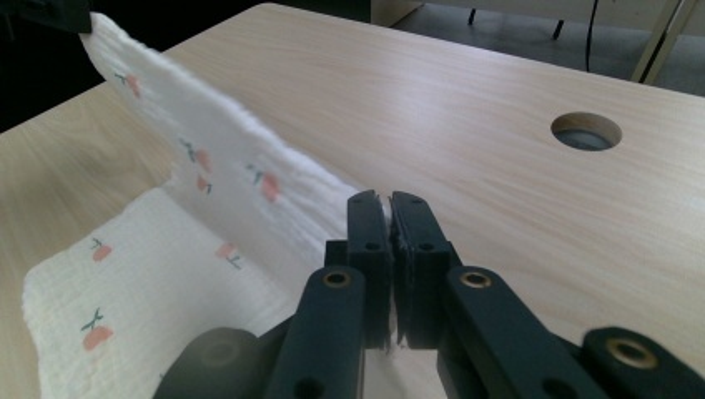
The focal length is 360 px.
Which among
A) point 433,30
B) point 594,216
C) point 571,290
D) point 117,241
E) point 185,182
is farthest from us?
point 433,30

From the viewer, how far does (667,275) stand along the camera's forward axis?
0.199 m

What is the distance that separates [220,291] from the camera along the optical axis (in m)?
0.239

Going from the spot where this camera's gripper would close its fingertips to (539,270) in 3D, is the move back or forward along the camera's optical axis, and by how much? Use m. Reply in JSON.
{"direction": "forward", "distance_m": 0.101}

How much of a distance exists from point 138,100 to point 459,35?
1.887 m

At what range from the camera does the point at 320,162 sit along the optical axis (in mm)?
312

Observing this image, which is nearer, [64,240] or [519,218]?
[519,218]

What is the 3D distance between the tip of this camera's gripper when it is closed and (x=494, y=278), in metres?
0.047

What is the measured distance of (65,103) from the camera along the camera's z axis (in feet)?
1.579

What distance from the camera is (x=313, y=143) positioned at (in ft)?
1.081

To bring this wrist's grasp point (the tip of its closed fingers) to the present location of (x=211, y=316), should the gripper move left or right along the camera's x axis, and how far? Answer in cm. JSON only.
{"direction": "left", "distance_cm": 9.7}

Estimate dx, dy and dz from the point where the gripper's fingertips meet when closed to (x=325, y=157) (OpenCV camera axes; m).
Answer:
(-0.032, -0.046, 0.203)

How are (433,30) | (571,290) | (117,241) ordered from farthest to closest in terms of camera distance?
(433,30)
(117,241)
(571,290)

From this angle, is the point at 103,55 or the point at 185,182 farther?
the point at 185,182

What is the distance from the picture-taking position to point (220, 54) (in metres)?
0.506

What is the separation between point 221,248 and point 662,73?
1.573 metres

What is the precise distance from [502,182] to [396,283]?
20.5 centimetres

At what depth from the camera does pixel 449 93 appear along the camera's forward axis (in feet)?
1.139

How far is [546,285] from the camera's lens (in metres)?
0.206

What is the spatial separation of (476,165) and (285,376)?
258mm

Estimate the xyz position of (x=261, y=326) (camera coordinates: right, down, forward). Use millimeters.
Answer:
(-54, 76, 218)

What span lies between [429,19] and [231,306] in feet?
7.001

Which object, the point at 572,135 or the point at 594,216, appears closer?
the point at 594,216

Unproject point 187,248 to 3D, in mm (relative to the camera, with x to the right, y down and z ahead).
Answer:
(-123, 36, 269)

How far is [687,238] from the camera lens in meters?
0.211

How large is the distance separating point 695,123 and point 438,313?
318 millimetres

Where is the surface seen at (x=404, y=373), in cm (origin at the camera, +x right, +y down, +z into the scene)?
(2.8, 9.0, 18.8)
